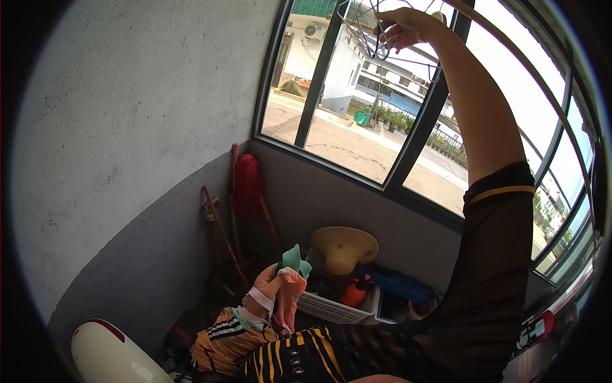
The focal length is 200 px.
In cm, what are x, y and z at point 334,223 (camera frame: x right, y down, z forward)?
(16.0, 23.9, 127.0)

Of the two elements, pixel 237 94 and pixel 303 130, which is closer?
pixel 237 94

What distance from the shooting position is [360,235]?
1.013 metres

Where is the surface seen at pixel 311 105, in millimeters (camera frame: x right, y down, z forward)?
(8, -389, 883)

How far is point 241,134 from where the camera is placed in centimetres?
89.5

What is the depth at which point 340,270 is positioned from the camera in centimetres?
99.3

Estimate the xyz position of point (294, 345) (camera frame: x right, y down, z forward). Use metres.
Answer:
(-0.045, 0.457, 0.424)

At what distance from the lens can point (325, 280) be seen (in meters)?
1.242

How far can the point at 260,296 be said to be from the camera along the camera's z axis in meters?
0.298

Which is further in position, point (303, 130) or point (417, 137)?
point (303, 130)

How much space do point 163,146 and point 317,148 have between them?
10.801 ft

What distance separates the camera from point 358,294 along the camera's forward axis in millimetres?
1078

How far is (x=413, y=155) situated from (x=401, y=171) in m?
0.098

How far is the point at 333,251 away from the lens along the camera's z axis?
103.1cm

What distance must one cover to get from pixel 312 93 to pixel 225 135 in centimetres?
44.4

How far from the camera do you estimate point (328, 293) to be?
4.239 feet

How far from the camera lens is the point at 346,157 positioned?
361.9 centimetres

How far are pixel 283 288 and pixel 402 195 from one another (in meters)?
0.735

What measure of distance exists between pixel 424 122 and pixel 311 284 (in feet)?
3.880

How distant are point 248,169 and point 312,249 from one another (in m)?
0.618
